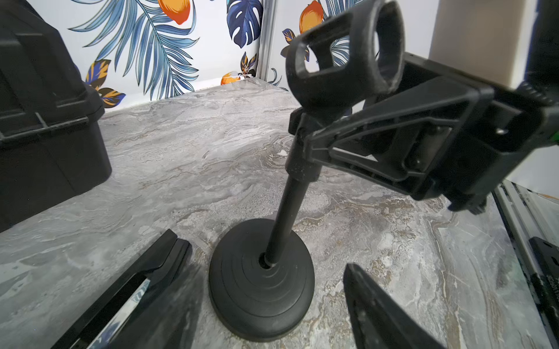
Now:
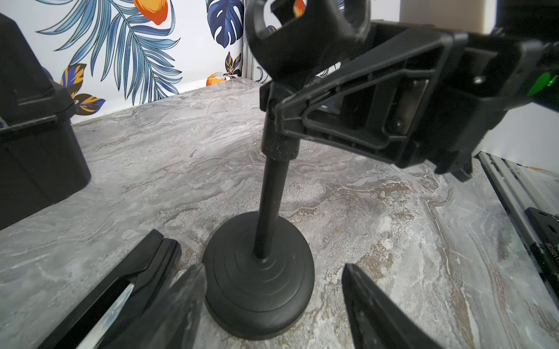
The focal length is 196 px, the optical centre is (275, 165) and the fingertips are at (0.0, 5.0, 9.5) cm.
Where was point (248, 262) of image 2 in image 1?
[253, 268]
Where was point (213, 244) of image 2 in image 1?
[222, 247]
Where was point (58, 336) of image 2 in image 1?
[86, 320]
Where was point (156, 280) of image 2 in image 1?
[170, 278]
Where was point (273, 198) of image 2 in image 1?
[290, 213]
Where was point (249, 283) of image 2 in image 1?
[253, 288]
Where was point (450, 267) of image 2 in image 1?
[447, 290]
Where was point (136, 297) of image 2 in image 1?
[152, 293]
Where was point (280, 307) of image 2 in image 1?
[280, 314]
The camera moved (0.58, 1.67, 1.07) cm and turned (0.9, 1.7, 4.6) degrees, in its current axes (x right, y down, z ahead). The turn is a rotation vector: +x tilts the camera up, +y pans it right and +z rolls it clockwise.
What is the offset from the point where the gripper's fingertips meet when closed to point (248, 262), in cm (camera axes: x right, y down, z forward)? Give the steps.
Same point in image 1: (253, 268)
Lens distortion: small, but non-square pixels can throw off triangulation
Depth by eye ≈ 19.1 cm
Right of the camera ≈ -2.7 cm
Down from the camera ≈ 8.9 cm
Offset = (right, down, depth) - fingertips = (-2.7, 8.9, 19.1) - (0.0, 5.0, 9.5) = (-2.7, 3.9, 9.6) cm
Between the fingers? no
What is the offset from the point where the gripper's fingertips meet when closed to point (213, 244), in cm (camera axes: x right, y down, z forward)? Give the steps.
Same point in image 1: (222, 247)
Lens distortion: small
With the camera's turn undone = (222, 247) rotated by (-0.9, -1.7, -4.6) degrees = (222, 256)
Parallax in y = 256 - 244 = 12 px
Pixels from centre = 256 - 165 = 91 px
Depth = (focal length · move down - pixels from centre · move ahead) / parallax = (196 · 1.67 - 91 · 1.07) / 12 = (327.32 - 97.37) / 12 = 229.95 / 12 = 19.2 cm
Right of the camera ≈ -6.1 cm
Down from the camera ≈ 7.3 cm
Offset = (right, down, depth) - fingertips = (-6.1, 7.3, 19.2) - (0.0, 5.0, 9.5) = (-6.1, 2.3, 9.7) cm
Between the fingers? no
